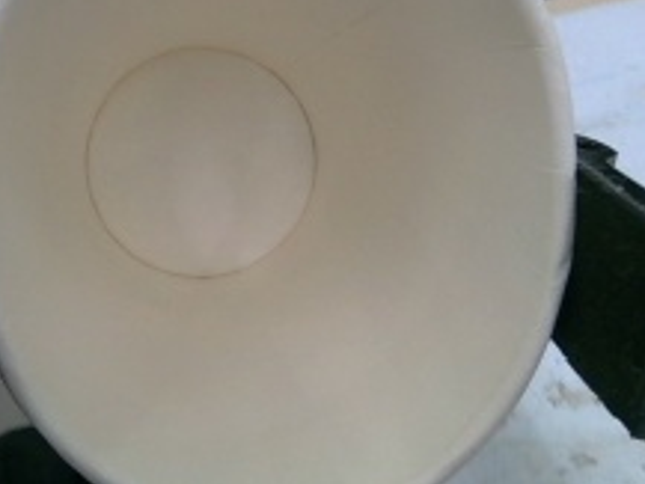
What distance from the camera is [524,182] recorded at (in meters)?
0.10

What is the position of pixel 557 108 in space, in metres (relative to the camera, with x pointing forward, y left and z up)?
(0.092, -0.031, 0.018)

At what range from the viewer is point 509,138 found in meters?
0.10

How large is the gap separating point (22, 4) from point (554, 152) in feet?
0.24

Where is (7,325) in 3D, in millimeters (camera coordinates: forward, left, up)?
(79, 40, -11)

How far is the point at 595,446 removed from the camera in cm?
28.1

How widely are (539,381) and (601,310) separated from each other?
23.0 cm

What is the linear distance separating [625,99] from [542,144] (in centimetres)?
45.6

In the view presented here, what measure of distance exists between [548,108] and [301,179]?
0.183 feet

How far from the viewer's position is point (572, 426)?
0.948ft

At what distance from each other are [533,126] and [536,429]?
0.22 metres

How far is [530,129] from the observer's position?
9.4 centimetres

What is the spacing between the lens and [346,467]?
0.10 meters

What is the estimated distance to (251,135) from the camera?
131 millimetres

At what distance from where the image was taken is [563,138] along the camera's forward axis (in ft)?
0.30

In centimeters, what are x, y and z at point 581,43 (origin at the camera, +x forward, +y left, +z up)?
(58.9, -22.0, 17.3)

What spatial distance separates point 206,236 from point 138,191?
1.7cm

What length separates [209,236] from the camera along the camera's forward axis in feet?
0.44
